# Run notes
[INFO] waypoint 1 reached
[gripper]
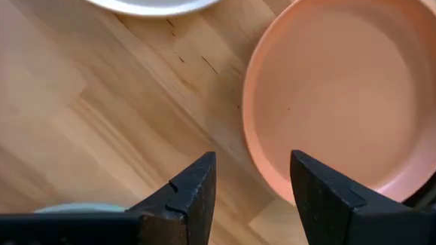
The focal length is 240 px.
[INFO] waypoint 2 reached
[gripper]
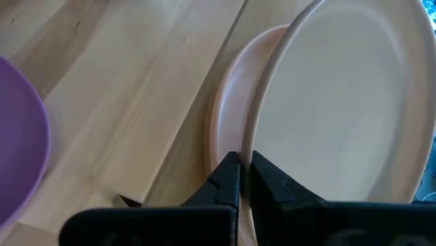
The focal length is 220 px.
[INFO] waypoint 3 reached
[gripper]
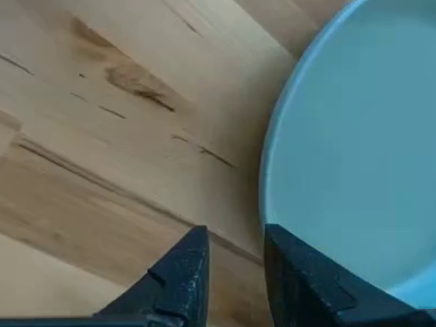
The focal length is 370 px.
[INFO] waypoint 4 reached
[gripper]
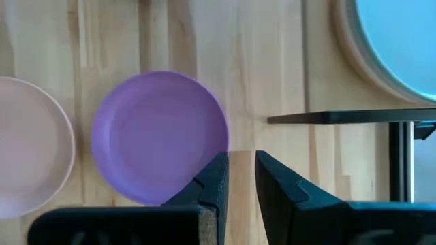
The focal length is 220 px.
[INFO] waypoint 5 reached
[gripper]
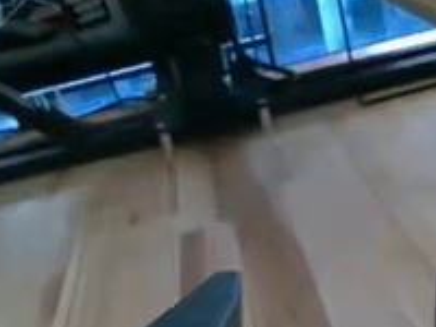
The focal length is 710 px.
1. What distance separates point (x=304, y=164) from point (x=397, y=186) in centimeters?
10.7 cm
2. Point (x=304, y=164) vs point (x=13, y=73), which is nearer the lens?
point (x=304, y=164)
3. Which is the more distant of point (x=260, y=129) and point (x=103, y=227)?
point (x=260, y=129)
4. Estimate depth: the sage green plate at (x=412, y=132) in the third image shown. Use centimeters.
20.5 cm
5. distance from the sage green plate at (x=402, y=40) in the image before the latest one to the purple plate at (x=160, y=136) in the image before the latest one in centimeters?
30.8 cm
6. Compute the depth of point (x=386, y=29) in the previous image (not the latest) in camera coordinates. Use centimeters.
19.0 cm
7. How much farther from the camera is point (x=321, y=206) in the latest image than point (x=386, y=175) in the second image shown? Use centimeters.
36.1 cm
